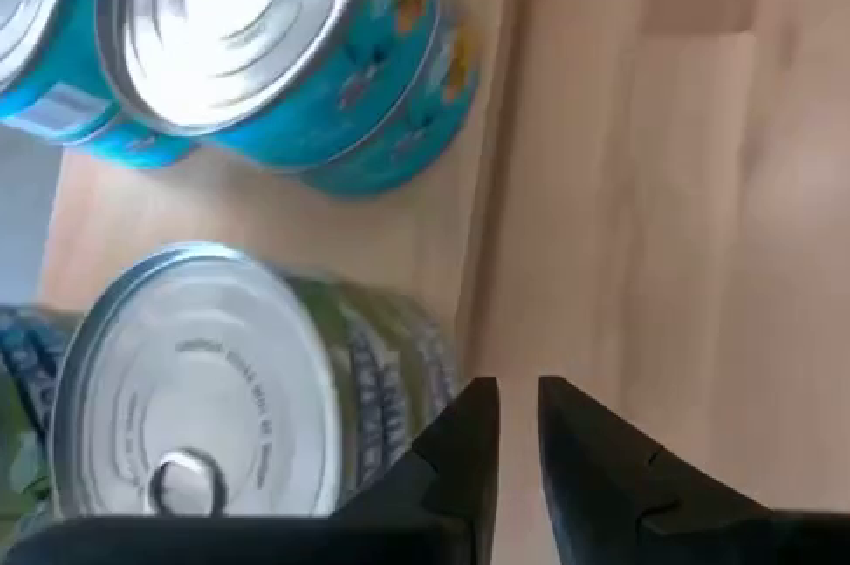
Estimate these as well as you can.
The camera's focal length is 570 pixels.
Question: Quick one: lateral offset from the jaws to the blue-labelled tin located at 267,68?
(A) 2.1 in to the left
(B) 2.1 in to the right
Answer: (A)

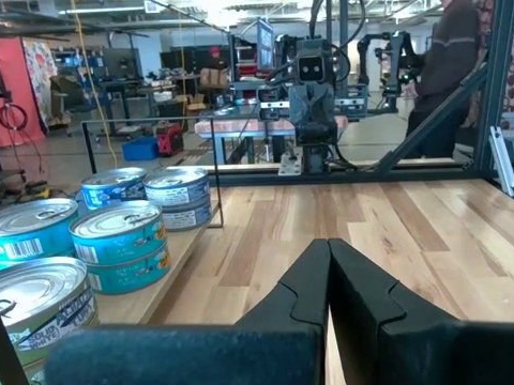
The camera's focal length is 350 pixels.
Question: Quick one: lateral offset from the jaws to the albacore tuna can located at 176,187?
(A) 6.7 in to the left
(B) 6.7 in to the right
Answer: (A)

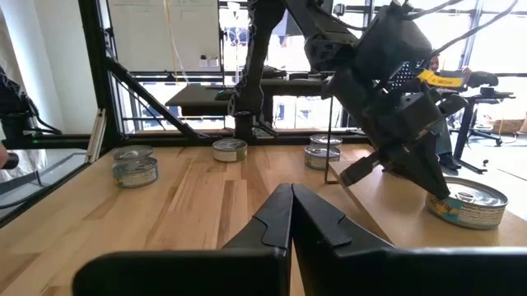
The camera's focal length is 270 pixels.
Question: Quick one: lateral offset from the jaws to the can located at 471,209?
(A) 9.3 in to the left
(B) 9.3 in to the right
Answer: (B)

